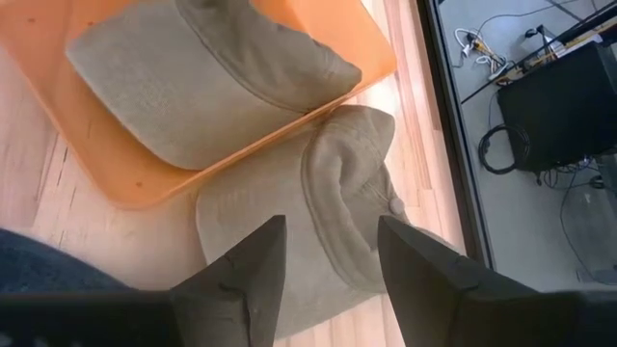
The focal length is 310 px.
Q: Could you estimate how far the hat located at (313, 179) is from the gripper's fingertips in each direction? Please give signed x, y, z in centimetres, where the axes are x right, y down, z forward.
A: (-0.6, -1.5, 11.5)
